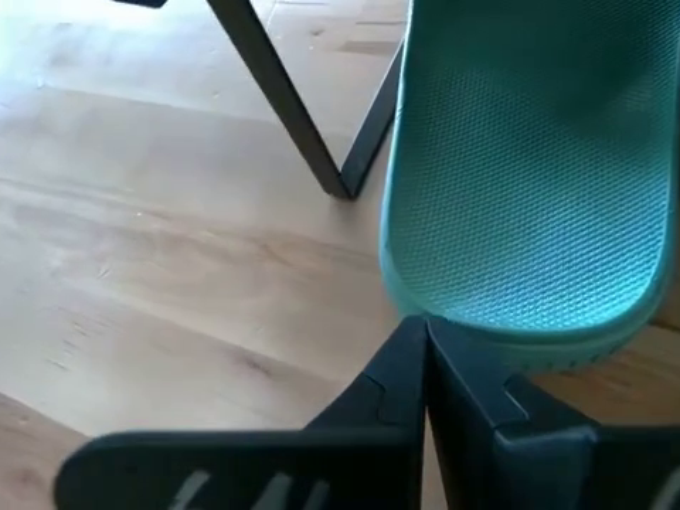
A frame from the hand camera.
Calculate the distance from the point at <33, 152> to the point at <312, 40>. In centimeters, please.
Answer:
15.1 cm
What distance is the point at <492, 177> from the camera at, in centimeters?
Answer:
14.4 cm
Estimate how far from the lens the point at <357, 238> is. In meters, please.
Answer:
0.170 m
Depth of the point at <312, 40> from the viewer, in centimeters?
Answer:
22.5 cm
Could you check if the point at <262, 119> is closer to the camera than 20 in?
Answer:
yes
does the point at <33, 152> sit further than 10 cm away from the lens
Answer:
yes
